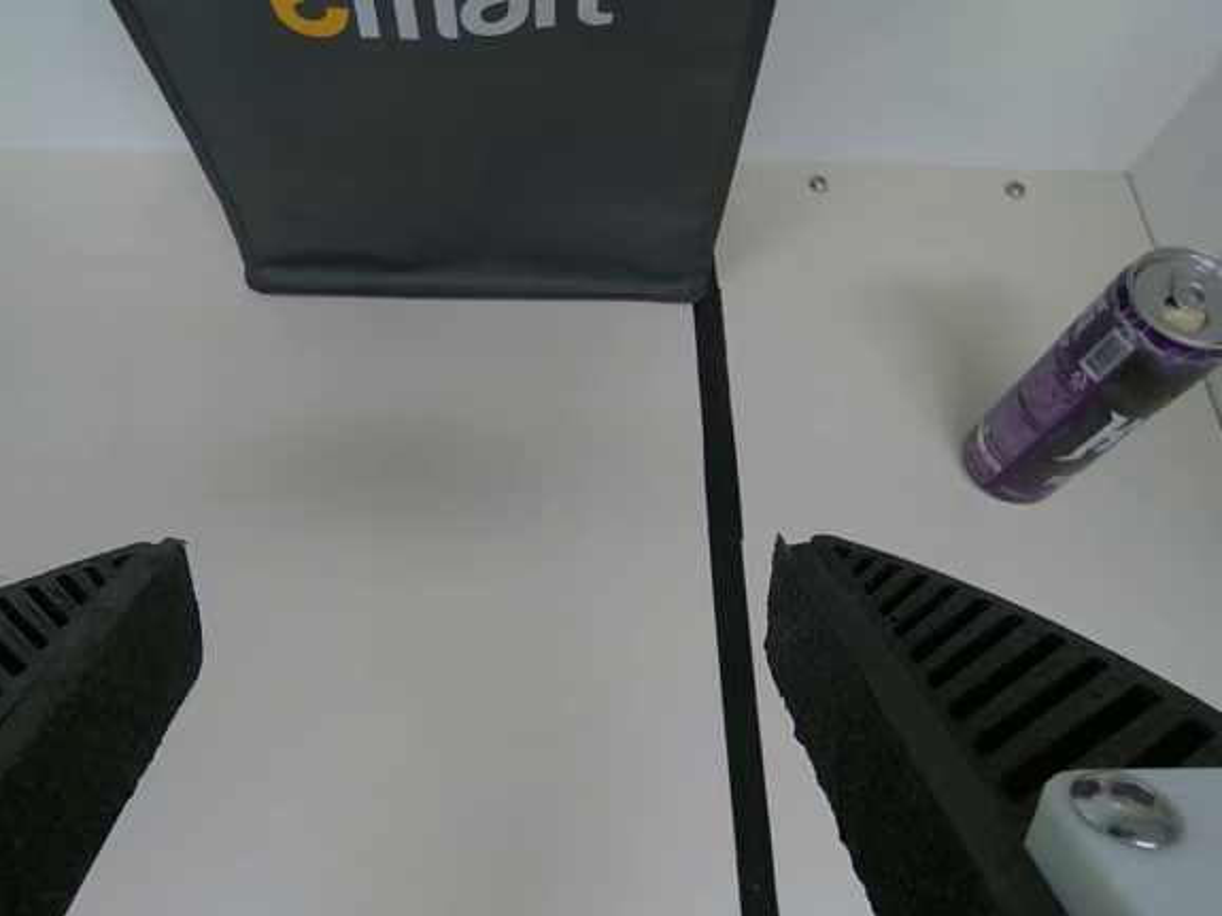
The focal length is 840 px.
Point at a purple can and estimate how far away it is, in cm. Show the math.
Position in the image: (1106, 383)
Opposite edges: (1066, 330), (1139, 424)
Size in the image = sqrt((1139 - 1066)^2 + (424 - 330)^2) = 119 px
Physical size ≈ 5.6 cm
Depth = focal length * physical size / size in the image = 840 * 5.6 / 119 = 39.5 cm
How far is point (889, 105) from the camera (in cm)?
55.8
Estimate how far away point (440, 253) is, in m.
0.517
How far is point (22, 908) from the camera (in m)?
0.073
